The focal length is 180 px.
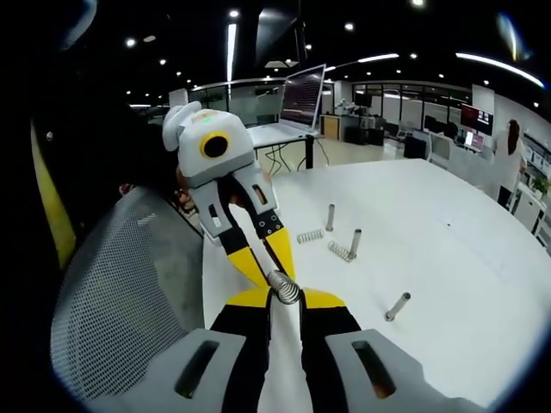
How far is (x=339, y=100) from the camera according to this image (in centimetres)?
525.9

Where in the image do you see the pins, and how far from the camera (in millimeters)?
[355, 243], 284 millimeters

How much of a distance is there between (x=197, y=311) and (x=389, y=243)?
0.374m

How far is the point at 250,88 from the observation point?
16.430 feet

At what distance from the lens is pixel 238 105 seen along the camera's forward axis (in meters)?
5.207

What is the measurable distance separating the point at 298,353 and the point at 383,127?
5770 millimetres

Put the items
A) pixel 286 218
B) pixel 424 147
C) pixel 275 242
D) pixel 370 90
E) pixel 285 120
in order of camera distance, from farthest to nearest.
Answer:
pixel 370 90 → pixel 424 147 → pixel 285 120 → pixel 286 218 → pixel 275 242

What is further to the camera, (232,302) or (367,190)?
(367,190)

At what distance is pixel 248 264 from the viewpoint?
14.6 cm

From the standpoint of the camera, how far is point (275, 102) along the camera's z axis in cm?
518.5

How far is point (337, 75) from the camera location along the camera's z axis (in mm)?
4778

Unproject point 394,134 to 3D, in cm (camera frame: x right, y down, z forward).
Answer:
(348.1, -236.3, 452.8)

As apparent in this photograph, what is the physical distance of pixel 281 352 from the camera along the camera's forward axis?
174 mm

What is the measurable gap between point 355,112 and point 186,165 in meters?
5.596

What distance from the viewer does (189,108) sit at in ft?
0.483

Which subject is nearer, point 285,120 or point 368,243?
point 368,243

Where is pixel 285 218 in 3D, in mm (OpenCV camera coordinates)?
(7, 17, 420)

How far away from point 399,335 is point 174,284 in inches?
13.33
